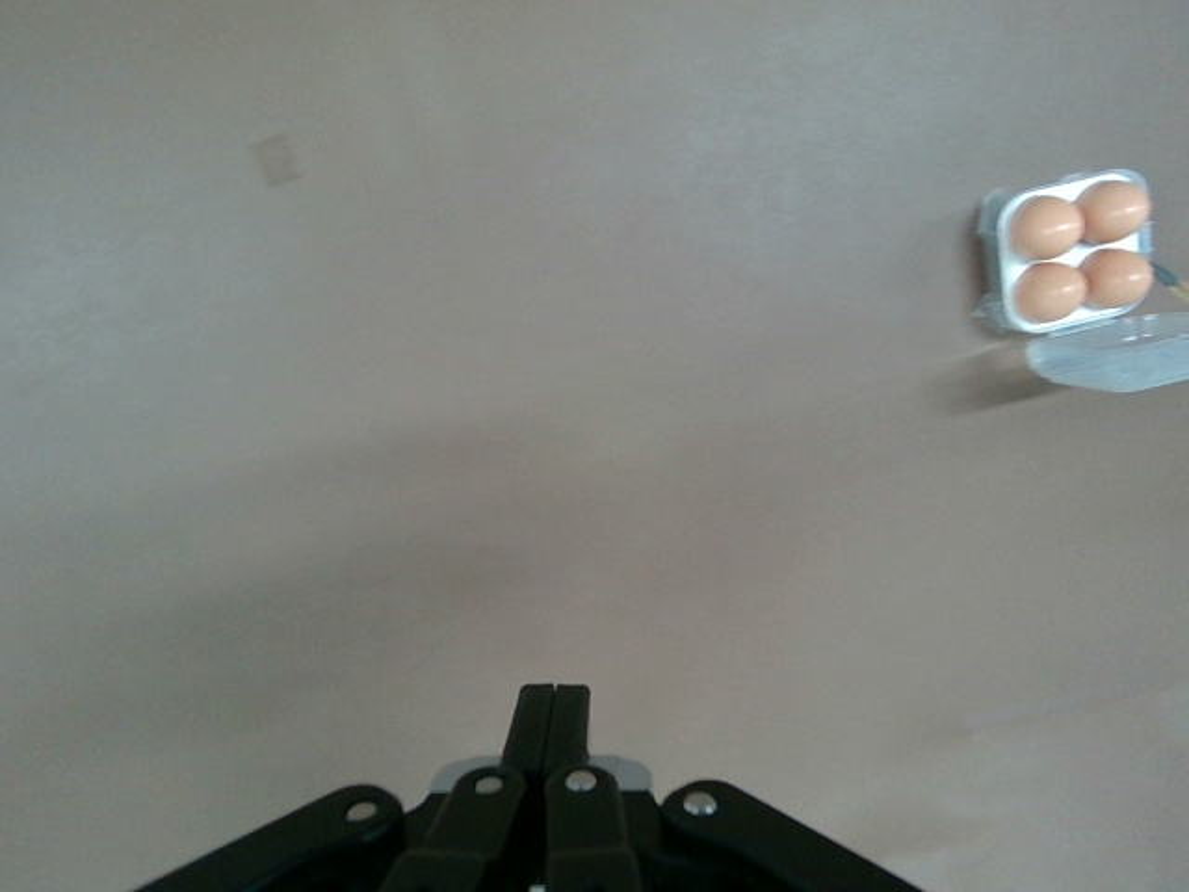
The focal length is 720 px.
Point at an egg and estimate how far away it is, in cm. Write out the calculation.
Pixel: (1117, 205)
Endpoints: (1109, 181), (1121, 237)
Span in the image = √((1121 − 1109)² + (237 − 181)²) = 57 px
True span ≈ 3.9 cm
Distance = focal length × true span ÷ span in the image = 720 × 3.9 ÷ 57 = 49.3 cm
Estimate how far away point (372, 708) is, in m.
0.59
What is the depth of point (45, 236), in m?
0.49
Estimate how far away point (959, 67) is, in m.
0.49
